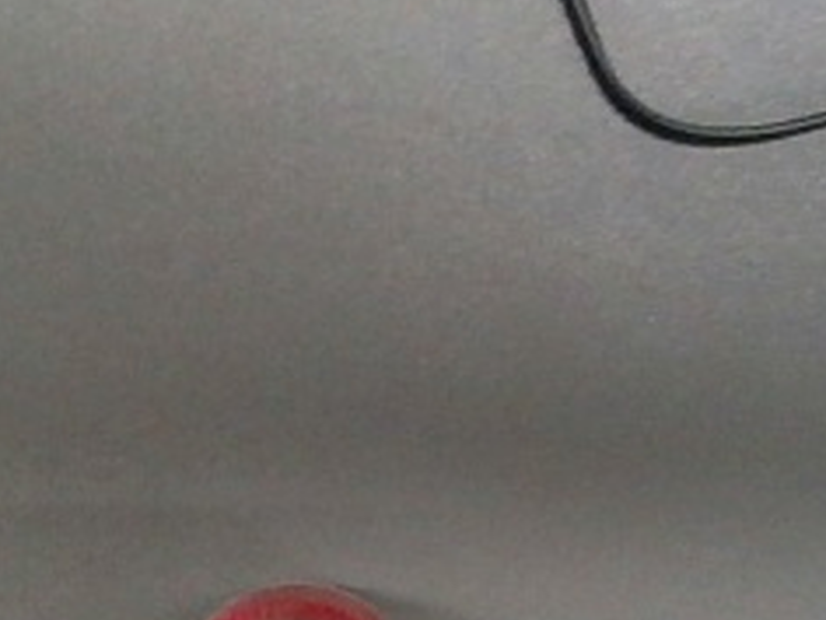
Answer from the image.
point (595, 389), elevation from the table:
0.000 m
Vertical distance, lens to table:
0.289 m
